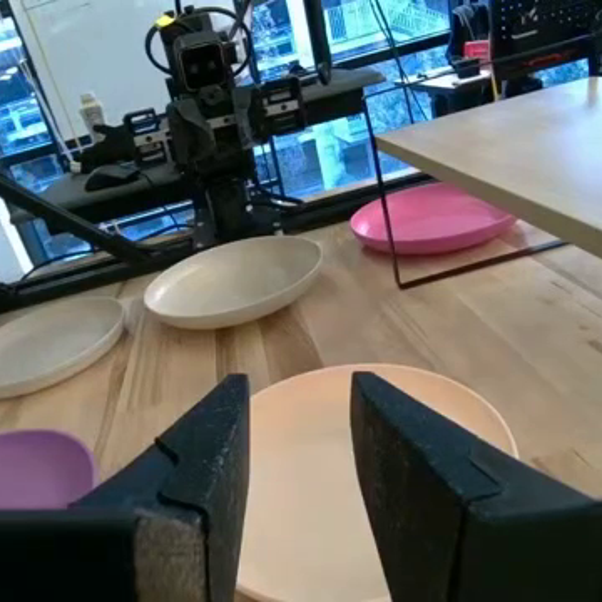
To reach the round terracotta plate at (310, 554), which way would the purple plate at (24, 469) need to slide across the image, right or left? Right.
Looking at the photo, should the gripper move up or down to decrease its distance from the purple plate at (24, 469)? Down.
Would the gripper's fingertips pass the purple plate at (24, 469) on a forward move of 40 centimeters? Yes.
